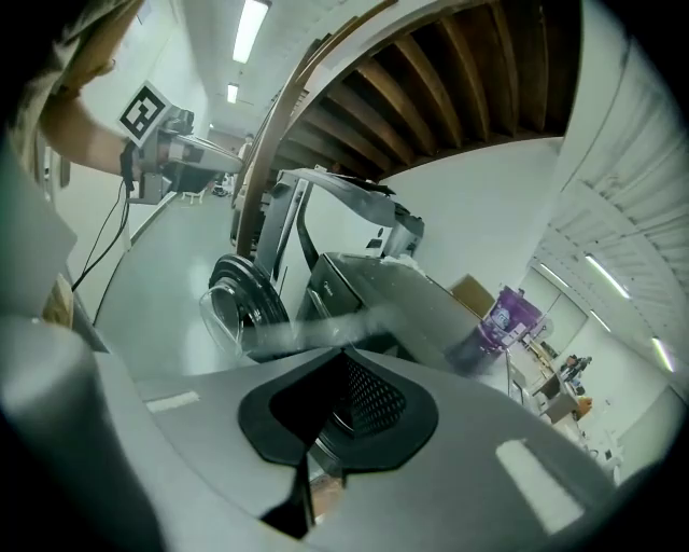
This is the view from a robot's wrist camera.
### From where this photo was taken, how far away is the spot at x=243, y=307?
48.4 centimetres

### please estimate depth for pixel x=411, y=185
159.0 centimetres

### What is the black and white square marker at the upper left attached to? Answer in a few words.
A grey device by a person's arm

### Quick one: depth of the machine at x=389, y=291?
40.6 centimetres

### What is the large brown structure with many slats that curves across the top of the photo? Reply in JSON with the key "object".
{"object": "wooden staircase"}

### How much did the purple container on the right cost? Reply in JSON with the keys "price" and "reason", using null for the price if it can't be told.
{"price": null, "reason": "The photo doesn't show what the purple container cost."}

